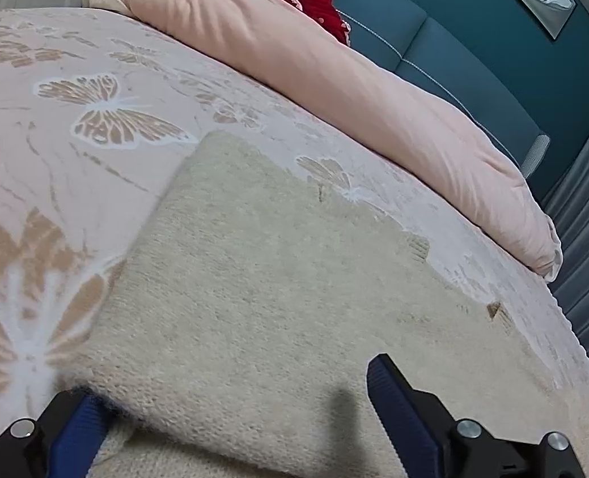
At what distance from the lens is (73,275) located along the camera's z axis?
0.462 feet

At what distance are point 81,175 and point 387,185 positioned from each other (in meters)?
0.514

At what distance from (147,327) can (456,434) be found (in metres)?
0.104

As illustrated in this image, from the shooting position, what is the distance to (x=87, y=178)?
0.628 feet

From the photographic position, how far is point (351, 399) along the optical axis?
0.139 metres

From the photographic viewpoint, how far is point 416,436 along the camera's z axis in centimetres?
7.8

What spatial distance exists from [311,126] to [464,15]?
4.903ft

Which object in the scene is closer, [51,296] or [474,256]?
[51,296]

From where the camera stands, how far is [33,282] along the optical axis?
12.3cm

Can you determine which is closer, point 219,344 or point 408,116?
point 219,344

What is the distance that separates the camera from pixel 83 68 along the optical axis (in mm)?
305

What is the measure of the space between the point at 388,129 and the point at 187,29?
475 mm

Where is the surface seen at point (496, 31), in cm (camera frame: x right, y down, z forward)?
(114.3, -113.3, 142.9)

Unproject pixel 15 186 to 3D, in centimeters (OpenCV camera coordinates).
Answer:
(-15.5, -3.3, 15.0)

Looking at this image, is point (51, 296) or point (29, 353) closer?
point (29, 353)

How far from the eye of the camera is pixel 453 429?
0.072 metres

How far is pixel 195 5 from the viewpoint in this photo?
58.5cm

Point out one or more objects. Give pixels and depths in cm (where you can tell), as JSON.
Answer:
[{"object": "rolled pink duvet", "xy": [331, 82], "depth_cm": 67.3}, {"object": "beige knit garment", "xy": [263, 291]}]
